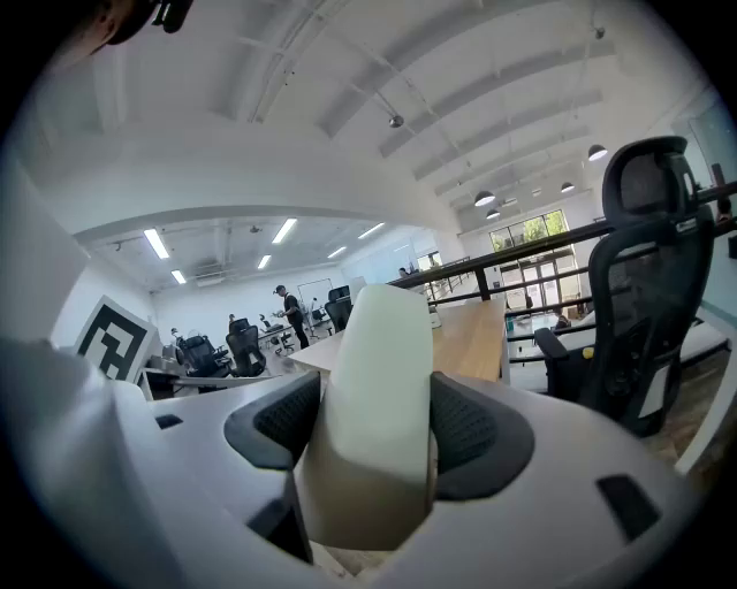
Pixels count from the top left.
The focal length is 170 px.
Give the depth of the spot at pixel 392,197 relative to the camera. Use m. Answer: Maybe 3.384 m.
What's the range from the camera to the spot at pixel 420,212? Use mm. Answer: Around 4218 mm.
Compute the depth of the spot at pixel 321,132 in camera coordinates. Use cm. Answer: Around 228.8 cm.
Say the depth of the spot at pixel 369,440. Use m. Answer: 0.064 m or so.
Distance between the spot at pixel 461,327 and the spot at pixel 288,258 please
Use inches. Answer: Best guess: 233.4 in.
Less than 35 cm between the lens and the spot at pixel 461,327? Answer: No.
